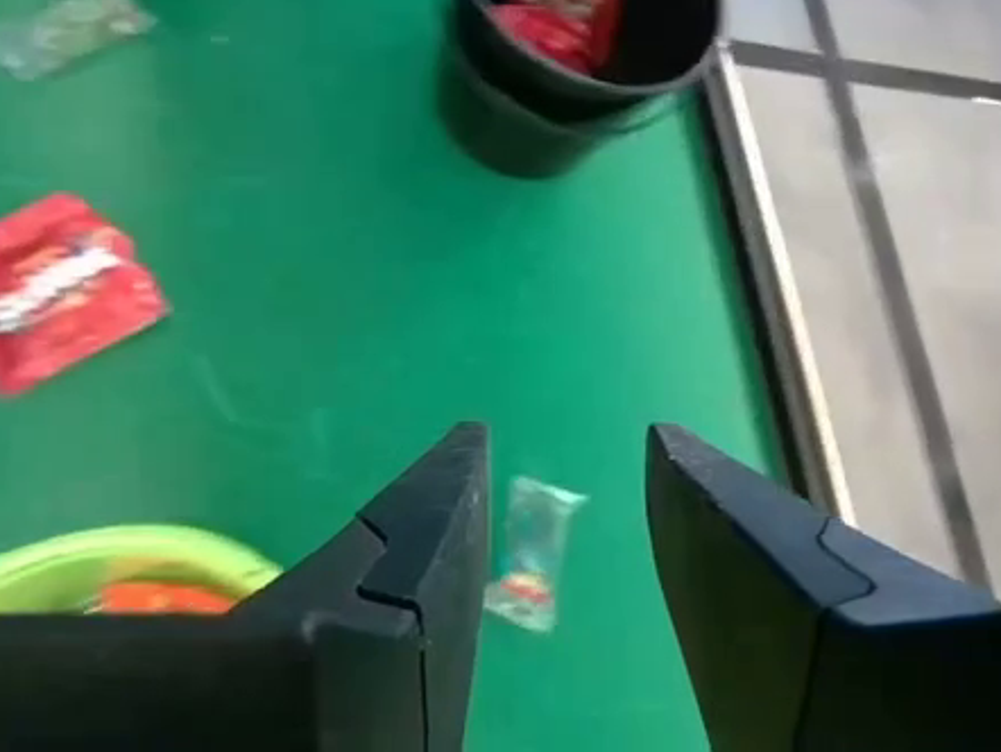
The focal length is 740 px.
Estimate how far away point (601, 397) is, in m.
0.42
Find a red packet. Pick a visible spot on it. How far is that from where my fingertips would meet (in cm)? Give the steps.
Where the fingertips would meet: at (586, 466), depth ≈ 10.9 cm
Red packet: at (48, 291), depth ≈ 33.1 cm
Ahead = object depth - fingertip depth = 33.1 - 10.9 = 22.2 cm
Right of the fingertips ≈ -22.2 cm
Down from the fingertips ≈ -4.1 cm
Total distance = √(ahead² + right² + down²) = √(22.2² + (-22.2)² + (-4.1)²) = 31.7 cm
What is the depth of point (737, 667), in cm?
7.5
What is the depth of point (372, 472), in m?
0.36
